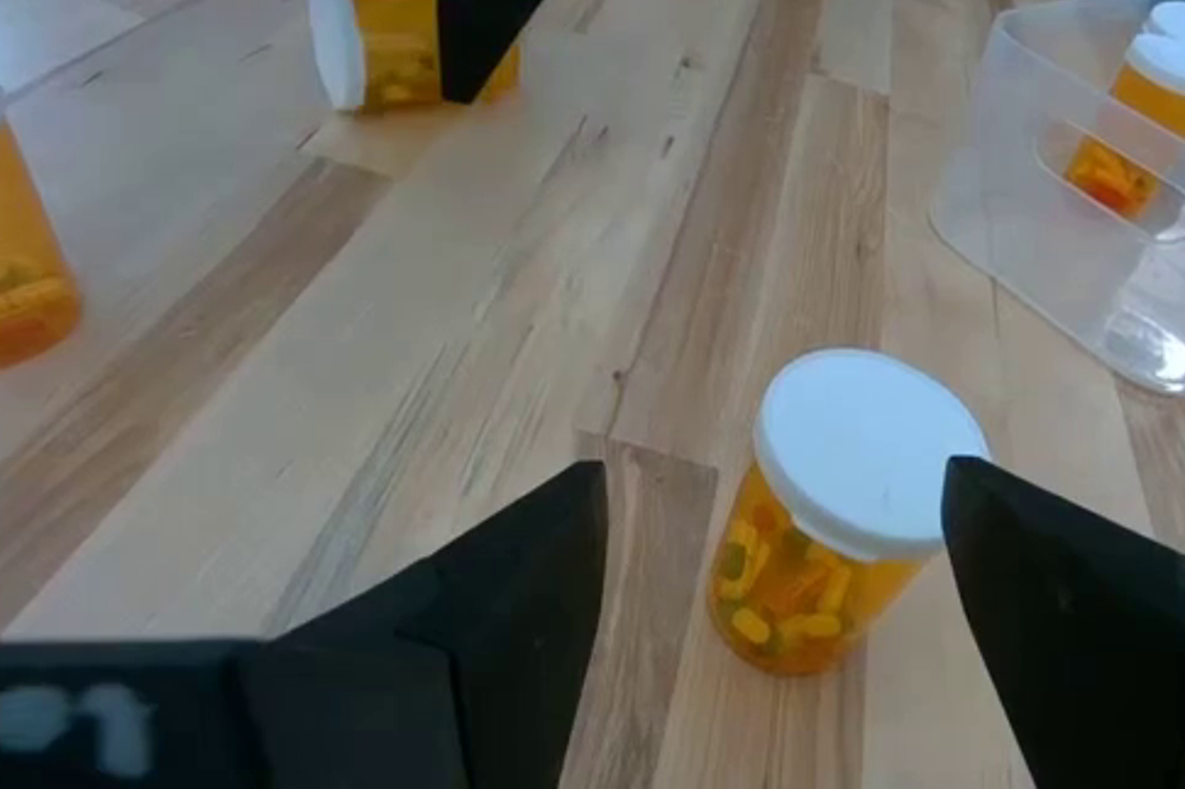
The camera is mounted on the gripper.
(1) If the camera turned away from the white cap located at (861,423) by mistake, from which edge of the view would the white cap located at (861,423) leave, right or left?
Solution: Right.
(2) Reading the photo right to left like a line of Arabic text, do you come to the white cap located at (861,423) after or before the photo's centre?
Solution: Before.
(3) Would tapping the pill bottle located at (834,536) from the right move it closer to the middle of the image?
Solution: Yes.
